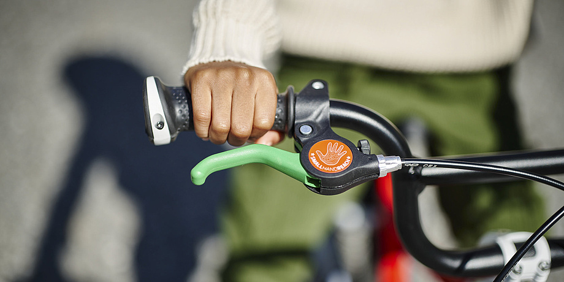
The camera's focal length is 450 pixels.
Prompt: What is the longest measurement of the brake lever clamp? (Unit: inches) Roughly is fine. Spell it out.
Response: Three inches

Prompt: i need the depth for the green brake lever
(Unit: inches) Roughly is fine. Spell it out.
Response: Thirteen inches

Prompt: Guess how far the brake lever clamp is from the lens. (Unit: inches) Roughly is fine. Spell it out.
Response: Thirteen inches

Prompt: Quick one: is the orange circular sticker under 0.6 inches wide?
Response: No

